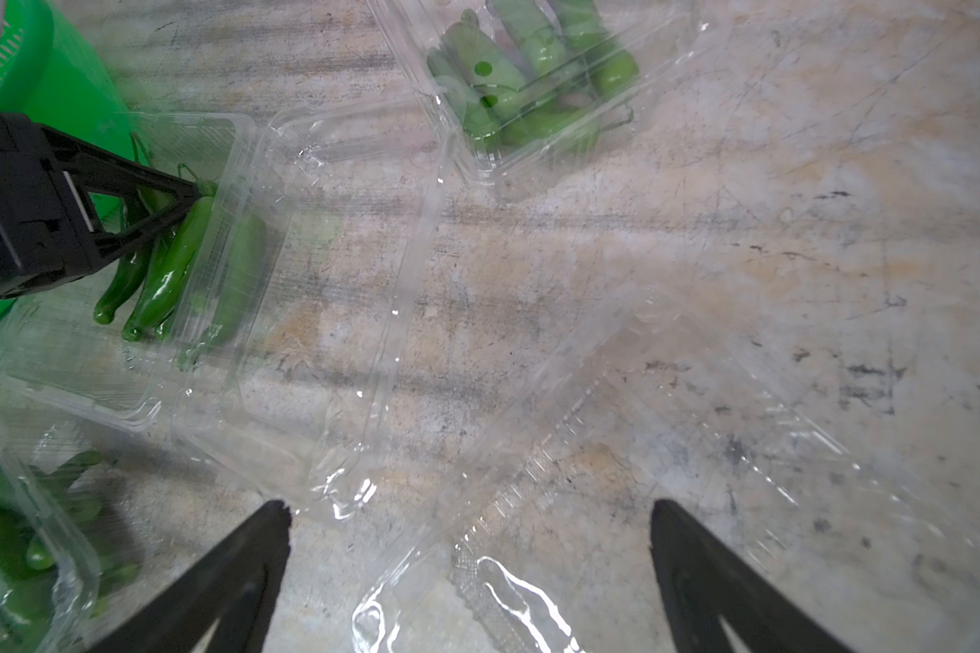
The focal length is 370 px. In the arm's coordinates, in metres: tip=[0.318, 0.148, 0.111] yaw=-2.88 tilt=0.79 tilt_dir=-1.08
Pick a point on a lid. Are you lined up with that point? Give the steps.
Lid: pixel (291, 343)
Spot straight below the gripper: (514, 484)
Gap right in the picture ≈ -0.142 m
Gap up in the picture ≈ 0.074 m
Picture right, in the arm's axes = (cos(yaw), sin(yaw)) = (cos(-2.88), sin(-2.88)) = (-0.966, -0.259)
Picture up, in the arm's axes = (-sin(yaw), cos(yaw)) = (0.259, -0.966)
Move = gap right × picture right + gap up × picture up = -0.142 × (-0.966, -0.259) + 0.074 × (0.259, -0.966) = (0.156, -0.035) m
New position = tip + move = (0.318, 0.148) + (0.156, -0.035) = (0.474, 0.113) m
Distance to move = √(0.156² + (-0.035)²) = 0.160 m
Lined up (within 0.02 m)? 0.160 ≥ 0.02, so no
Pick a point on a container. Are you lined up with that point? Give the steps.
Container: pixel (651, 415)
Spot straight below the gripper: (514, 484)
Gap right in the picture ≈ 0.070 m
Gap up in the picture ≈ 0.032 m
Picture right, in the arm's axes = (cos(yaw), sin(yaw)) = (cos(-2.88), sin(-2.88)) = (-0.966, -0.259)
Picture up, in the arm's axes = (-sin(yaw), cos(yaw)) = (0.259, -0.966)
Move = gap right × picture right + gap up × picture up = 0.070 × (-0.966, -0.259) + 0.032 × (0.259, -0.966) = (-0.059, -0.049) m
New position = tip + move = (0.318, 0.148) + (-0.059, -0.049) = (0.259, 0.099) m
Distance to move = √((-0.059)² + (-0.049)²) = 0.077 m
Lined up (within 0.02 m)? 0.077 ≥ 0.02, so no
